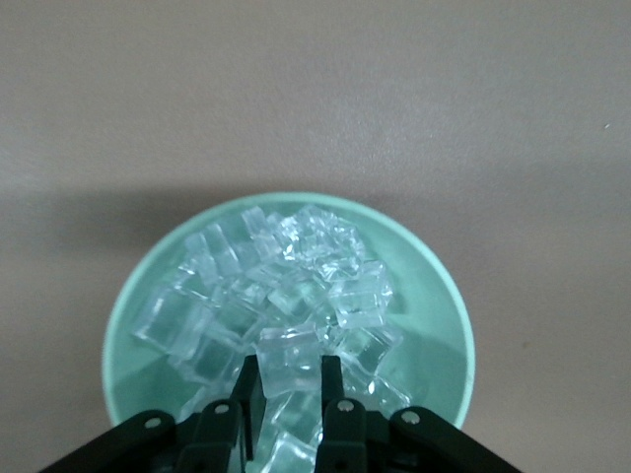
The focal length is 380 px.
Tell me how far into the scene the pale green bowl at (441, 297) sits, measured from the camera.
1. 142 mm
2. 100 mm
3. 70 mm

1

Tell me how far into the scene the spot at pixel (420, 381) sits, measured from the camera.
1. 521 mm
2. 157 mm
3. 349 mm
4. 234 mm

2

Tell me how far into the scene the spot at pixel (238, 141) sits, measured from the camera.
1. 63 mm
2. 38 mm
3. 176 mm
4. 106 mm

3

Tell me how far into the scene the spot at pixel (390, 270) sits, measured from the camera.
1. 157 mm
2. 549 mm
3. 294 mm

1

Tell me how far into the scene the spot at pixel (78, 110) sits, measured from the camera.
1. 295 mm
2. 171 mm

2

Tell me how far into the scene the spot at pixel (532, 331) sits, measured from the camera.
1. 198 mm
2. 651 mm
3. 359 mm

1

